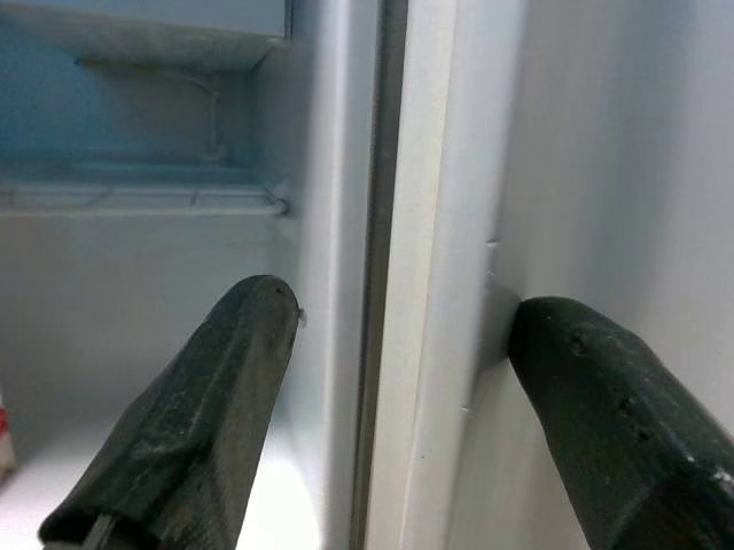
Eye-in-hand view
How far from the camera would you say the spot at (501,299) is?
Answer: 0.088 metres
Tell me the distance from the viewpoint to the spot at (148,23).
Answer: 0.250 metres
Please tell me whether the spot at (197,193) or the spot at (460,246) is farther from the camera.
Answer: The spot at (197,193)
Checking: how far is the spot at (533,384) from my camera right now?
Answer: 0.086 metres
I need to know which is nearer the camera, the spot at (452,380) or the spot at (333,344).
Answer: The spot at (452,380)
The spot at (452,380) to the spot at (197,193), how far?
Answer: 0.327 metres
